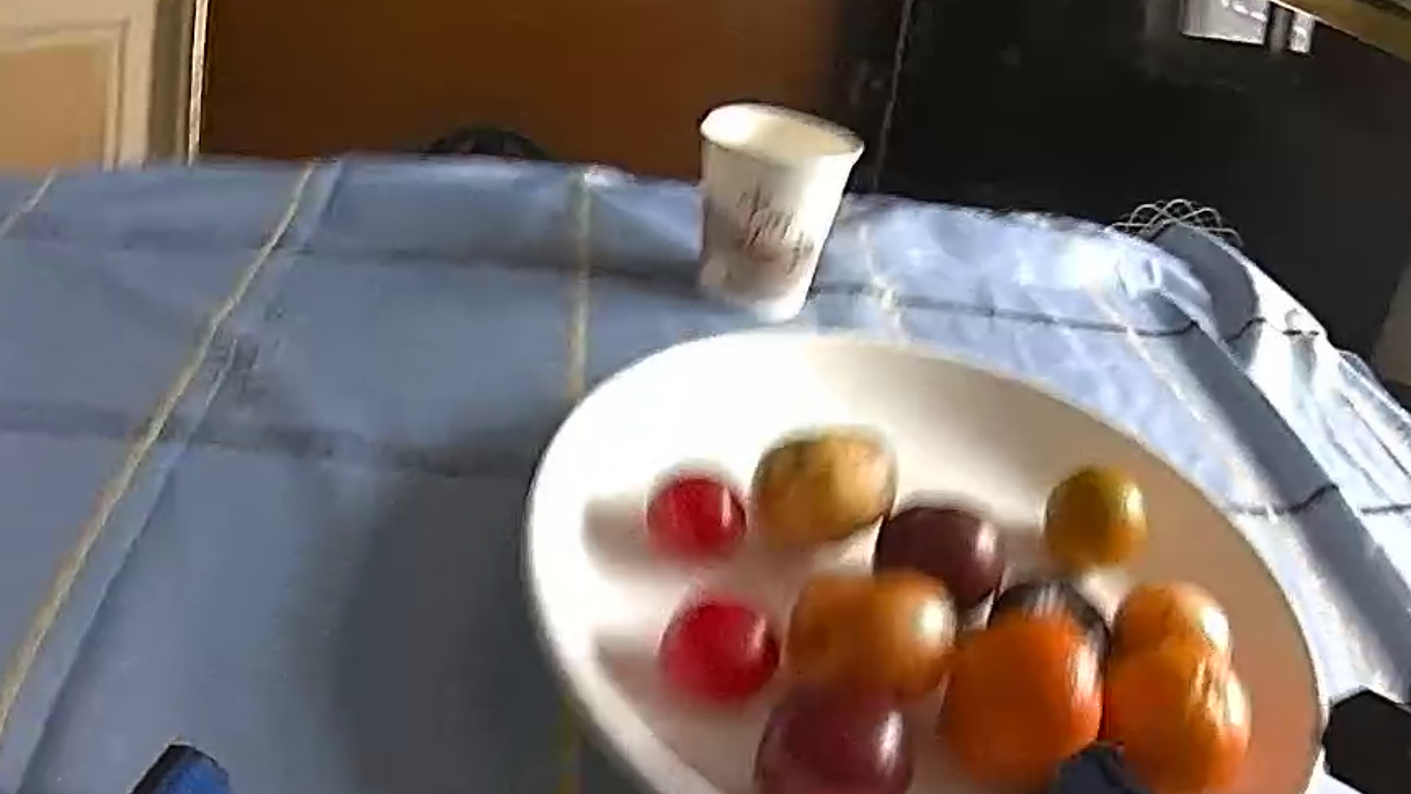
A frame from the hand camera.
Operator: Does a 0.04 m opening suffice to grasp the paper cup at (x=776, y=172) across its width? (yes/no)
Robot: no
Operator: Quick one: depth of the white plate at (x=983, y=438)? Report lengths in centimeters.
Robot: 38.2 cm, roughly.
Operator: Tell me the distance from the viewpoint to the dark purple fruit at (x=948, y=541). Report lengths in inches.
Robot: Roughly 11.3 in.
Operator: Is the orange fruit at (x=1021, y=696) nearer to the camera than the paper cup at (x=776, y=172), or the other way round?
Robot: It's the orange fruit.
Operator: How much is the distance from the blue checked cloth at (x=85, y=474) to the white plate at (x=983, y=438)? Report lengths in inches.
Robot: I'd say 13.3 in.
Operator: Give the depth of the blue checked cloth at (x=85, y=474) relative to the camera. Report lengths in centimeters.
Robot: Estimated at 31.6 cm.
